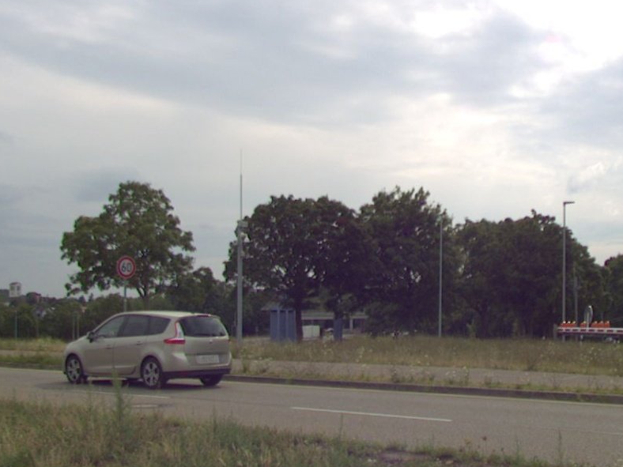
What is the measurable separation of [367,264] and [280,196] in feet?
25.6

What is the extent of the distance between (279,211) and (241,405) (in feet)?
143

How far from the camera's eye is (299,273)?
177ft

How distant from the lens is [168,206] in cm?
5426

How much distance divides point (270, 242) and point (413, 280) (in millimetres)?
17628

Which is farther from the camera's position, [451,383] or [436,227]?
[436,227]

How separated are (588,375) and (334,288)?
146ft

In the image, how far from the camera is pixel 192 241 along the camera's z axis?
178 feet

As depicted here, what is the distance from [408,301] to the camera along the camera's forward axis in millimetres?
64116

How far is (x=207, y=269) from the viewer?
54.8 meters

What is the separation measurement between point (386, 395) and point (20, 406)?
21.4 feet

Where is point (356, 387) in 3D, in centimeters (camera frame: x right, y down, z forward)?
(94, 310, 1614)

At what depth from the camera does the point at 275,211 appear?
2231 inches

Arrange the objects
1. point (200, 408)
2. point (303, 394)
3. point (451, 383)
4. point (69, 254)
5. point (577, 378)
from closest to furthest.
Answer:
point (200, 408) → point (303, 394) → point (451, 383) → point (577, 378) → point (69, 254)

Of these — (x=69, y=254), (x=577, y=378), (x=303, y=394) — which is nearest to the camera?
(x=303, y=394)

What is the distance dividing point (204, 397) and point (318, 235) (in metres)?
40.6

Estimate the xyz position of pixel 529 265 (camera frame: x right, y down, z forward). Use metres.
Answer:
(13.52, 1.94, 48.10)

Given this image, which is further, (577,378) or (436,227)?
(436,227)

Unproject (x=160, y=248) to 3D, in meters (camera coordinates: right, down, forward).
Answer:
(-9.23, 0.95, 49.45)

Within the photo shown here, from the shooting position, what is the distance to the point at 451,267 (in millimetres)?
60481

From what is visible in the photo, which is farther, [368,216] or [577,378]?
[368,216]

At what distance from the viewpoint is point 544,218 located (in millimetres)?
50254

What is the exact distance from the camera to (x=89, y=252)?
49.9 m
